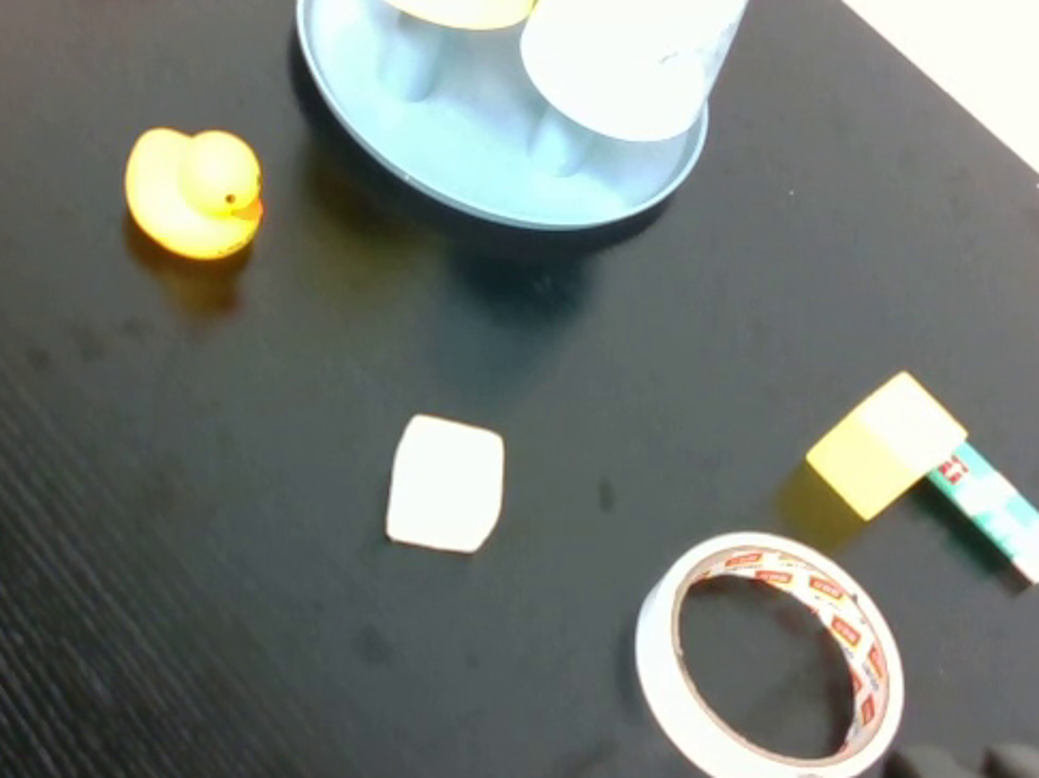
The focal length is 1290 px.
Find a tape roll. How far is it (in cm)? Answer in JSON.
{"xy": [766, 558], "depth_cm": 47.8}
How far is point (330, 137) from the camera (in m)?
0.553
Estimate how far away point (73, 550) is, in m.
0.425
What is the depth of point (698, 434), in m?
0.527
